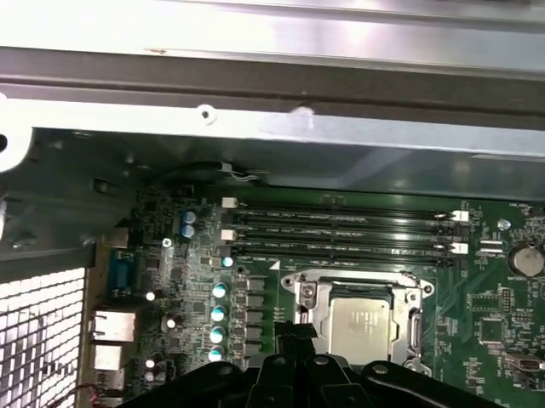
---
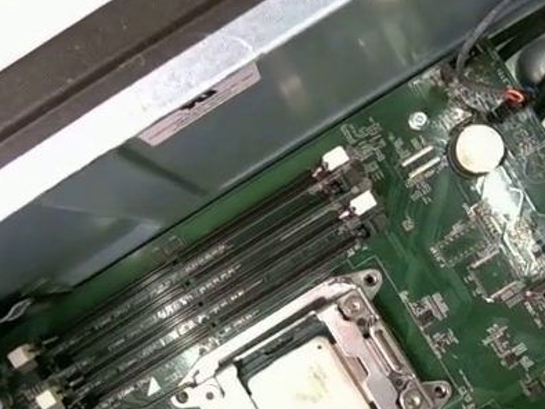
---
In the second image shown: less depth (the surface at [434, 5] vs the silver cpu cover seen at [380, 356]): the surface at [434, 5]
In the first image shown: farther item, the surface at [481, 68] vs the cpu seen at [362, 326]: the surface at [481, 68]
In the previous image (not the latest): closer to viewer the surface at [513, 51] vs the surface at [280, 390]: the surface at [280, 390]
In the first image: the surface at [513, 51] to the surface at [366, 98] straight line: 261 mm
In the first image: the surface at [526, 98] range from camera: 80 mm
